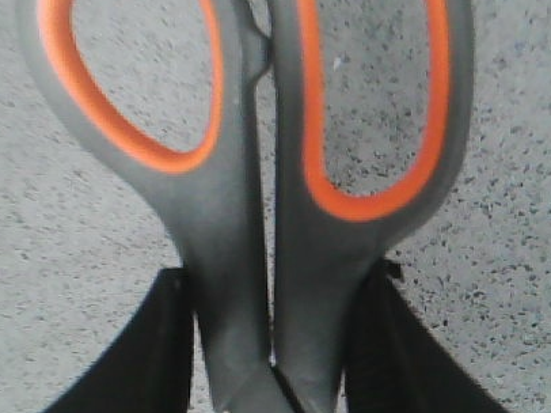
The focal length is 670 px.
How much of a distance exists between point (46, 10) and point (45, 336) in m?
0.293

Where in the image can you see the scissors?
[255, 93]

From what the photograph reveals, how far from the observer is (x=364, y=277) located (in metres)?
0.113

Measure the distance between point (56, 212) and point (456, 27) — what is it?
28.4cm

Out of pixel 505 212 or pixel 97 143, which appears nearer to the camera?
pixel 97 143

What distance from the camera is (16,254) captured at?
0.364 m

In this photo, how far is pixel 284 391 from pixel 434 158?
46 millimetres

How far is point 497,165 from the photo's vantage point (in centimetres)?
25.9

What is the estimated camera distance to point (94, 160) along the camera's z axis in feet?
1.103

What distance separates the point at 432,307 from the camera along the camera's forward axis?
0.278 m

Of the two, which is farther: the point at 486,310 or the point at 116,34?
the point at 116,34

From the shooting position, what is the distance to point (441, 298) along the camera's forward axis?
0.276m

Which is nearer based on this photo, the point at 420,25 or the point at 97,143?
the point at 97,143

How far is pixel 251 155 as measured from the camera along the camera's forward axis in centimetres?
10.8

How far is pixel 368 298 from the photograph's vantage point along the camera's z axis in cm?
10.6

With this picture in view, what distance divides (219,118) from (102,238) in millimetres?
249

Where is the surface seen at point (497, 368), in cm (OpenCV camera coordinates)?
(8.7, 6.2, 27.1)

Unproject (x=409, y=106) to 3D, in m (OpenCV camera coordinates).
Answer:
(0.054, -0.041, 0.270)
